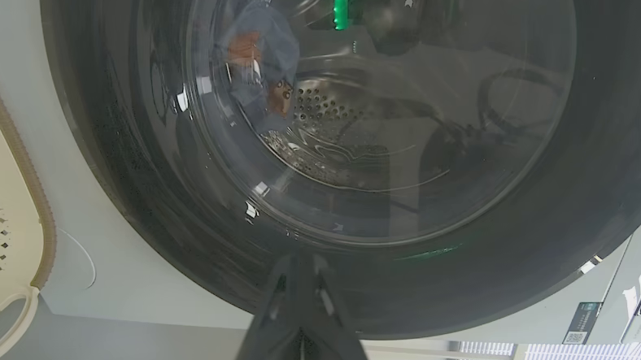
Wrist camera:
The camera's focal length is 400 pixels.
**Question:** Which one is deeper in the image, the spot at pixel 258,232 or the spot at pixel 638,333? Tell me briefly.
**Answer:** It's the spot at pixel 638,333.

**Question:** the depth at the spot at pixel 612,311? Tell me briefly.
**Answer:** Looks like 39.9 cm.

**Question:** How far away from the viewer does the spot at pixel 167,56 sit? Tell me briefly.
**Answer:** Estimated at 29.0 cm.

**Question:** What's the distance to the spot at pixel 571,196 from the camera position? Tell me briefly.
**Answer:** 30.3 cm, roughly.

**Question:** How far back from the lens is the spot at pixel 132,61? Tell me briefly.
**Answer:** The depth is 27.9 cm.

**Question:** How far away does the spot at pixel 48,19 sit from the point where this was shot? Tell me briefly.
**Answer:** Approximately 26.9 cm.

